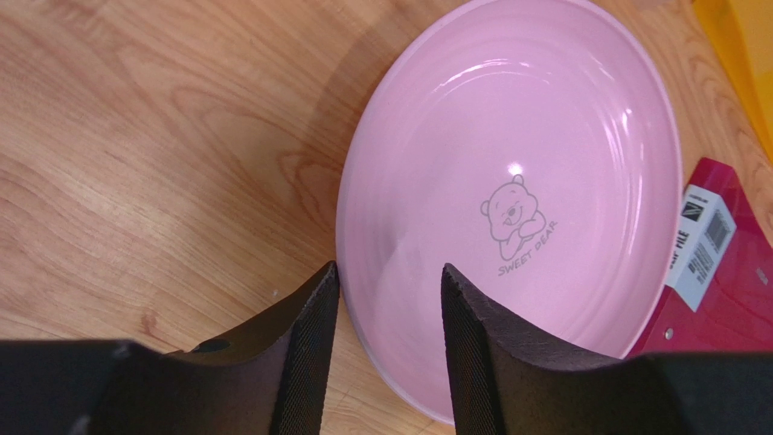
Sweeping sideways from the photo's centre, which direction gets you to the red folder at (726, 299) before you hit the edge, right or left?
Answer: right
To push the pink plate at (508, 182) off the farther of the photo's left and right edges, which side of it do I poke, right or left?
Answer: right
